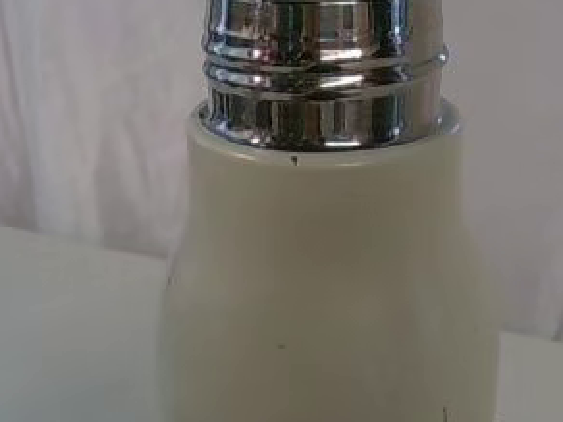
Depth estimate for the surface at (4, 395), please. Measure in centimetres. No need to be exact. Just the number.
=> 48
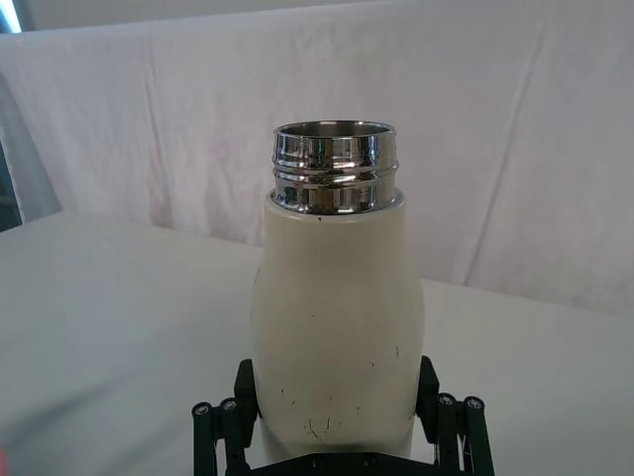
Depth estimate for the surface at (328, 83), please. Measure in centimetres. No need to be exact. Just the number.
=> 50
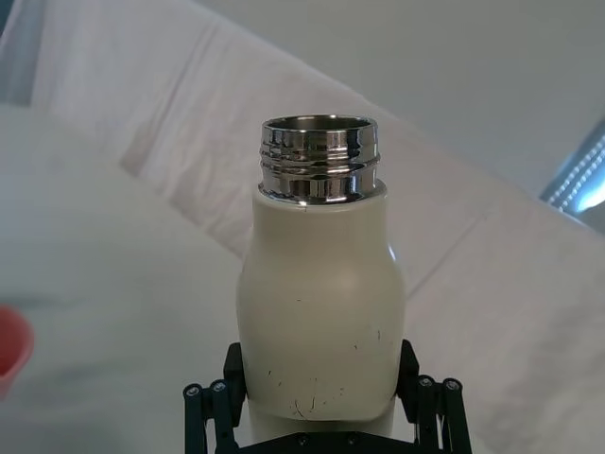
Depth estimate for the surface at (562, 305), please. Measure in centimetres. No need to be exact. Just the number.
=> 50
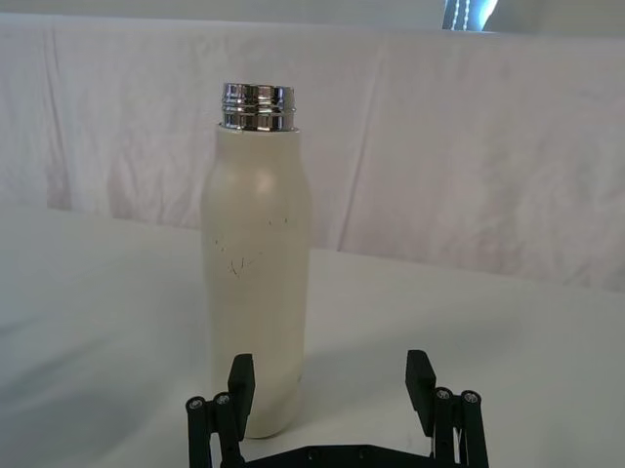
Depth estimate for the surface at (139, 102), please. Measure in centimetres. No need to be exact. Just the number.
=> 63
